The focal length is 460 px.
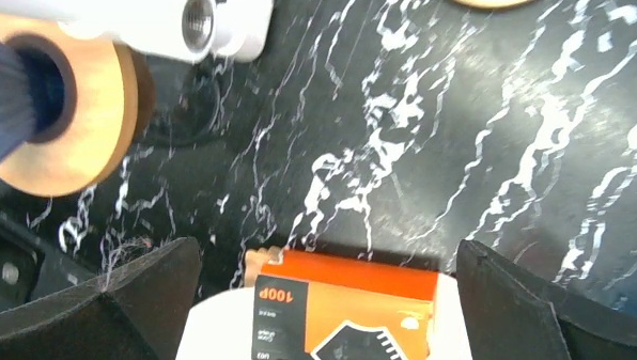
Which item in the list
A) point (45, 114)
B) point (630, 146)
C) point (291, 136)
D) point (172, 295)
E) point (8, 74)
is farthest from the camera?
point (291, 136)

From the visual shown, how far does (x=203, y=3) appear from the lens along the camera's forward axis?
0.230 meters

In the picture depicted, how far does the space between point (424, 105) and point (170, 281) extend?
0.258 meters

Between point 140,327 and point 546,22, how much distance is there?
1.028 feet

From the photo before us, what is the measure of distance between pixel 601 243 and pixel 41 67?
0.368 m

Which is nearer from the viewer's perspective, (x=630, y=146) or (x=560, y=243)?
(x=630, y=146)

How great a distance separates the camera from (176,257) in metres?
0.134

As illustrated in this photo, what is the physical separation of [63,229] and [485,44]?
419mm

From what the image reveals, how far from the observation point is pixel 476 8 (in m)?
0.320

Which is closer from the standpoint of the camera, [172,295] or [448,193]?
[172,295]

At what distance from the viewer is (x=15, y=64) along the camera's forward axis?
9.26 inches

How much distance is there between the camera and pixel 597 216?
315mm

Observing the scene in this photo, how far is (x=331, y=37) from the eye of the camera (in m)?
0.355

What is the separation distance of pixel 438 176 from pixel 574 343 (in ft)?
0.923

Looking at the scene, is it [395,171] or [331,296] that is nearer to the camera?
[331,296]

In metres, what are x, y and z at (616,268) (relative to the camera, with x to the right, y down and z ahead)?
(0.214, 0.064, 0.316)

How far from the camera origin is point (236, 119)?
390mm

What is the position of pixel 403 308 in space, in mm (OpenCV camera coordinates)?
(58, 88, 312)

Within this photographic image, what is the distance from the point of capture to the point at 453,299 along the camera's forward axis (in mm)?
322

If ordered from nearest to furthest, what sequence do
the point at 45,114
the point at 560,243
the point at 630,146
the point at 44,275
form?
1. the point at 45,114
2. the point at 630,146
3. the point at 560,243
4. the point at 44,275

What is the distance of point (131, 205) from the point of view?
43.5 cm

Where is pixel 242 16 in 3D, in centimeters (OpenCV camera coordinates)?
(-5.2, -11.3, 32.8)

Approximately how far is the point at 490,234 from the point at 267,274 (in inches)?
6.64
